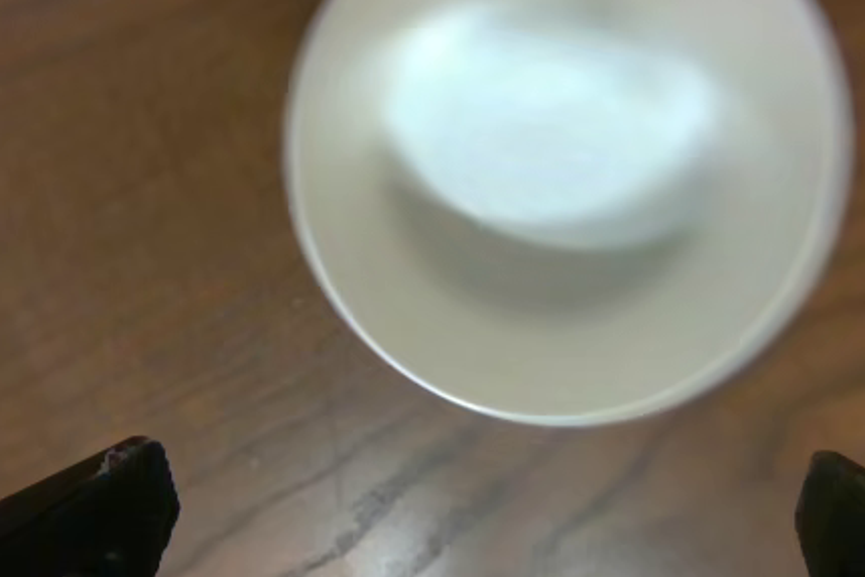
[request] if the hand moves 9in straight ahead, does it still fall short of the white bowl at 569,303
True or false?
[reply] false
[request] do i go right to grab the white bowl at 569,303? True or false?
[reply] true
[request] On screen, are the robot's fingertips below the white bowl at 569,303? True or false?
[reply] true
